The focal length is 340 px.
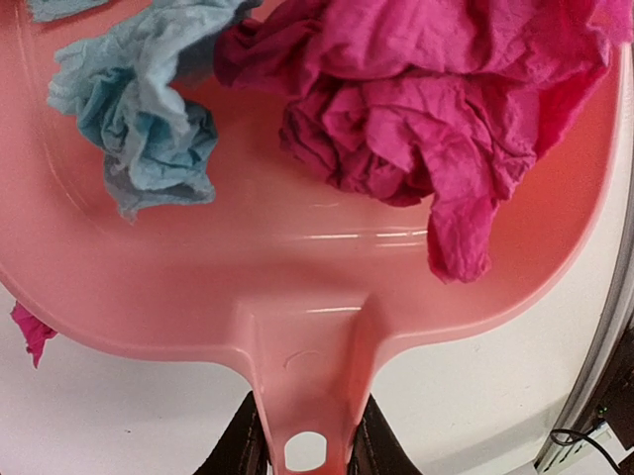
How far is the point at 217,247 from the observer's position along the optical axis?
0.081m

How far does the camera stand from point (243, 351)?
60 millimetres

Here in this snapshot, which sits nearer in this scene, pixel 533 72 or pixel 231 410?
pixel 533 72

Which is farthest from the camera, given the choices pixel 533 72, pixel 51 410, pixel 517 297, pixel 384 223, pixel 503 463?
pixel 503 463

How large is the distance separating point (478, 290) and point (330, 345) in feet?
0.118

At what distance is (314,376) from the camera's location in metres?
0.071

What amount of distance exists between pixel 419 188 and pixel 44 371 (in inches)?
8.26

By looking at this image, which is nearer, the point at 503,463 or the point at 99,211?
the point at 99,211

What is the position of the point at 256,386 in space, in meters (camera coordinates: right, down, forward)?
(-0.011, 0.032, 0.064)

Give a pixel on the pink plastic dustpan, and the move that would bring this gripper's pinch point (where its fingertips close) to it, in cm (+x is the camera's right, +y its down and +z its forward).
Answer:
[298,287], offset (-0.2, -4.0, -1.9)

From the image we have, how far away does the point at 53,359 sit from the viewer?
0.450 ft

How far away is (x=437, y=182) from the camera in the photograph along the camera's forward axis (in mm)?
54

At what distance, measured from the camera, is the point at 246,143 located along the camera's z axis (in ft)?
0.236

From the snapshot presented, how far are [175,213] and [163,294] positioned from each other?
0.020 metres

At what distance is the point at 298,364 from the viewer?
0.070 meters

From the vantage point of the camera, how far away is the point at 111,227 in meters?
0.075

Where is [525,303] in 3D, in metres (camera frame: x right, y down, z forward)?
(0.048, 0.016, 0.062)
